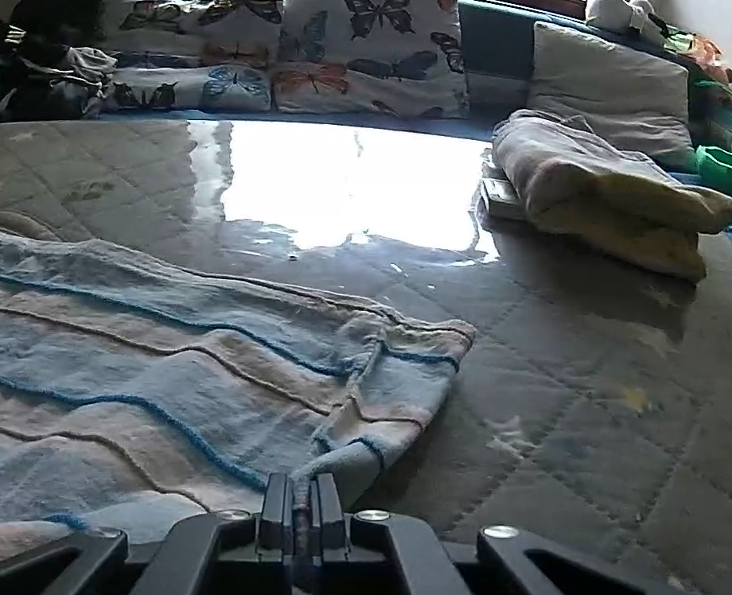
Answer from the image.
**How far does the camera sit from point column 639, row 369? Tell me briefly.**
Depth: 0.27 metres.

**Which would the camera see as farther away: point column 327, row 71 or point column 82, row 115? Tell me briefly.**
Point column 327, row 71 is more distant.

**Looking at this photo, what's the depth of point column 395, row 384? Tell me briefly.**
Point column 395, row 384 sits about 0.24 metres away.

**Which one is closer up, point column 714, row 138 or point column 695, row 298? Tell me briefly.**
Looks like point column 695, row 298.

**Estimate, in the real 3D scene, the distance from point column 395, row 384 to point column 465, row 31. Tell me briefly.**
About 1.83 metres.

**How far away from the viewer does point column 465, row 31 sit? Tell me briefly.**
Roughly 1.79 metres from the viewpoint.

